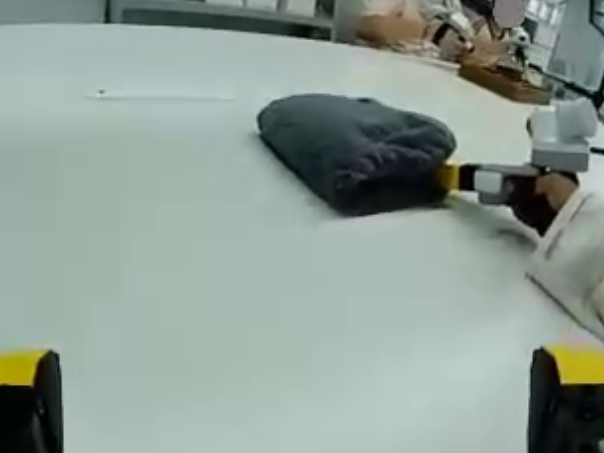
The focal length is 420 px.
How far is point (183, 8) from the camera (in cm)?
228.8
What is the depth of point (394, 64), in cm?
125.4
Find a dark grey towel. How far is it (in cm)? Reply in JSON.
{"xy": [366, 155], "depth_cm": 39.6}
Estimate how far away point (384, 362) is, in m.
0.24
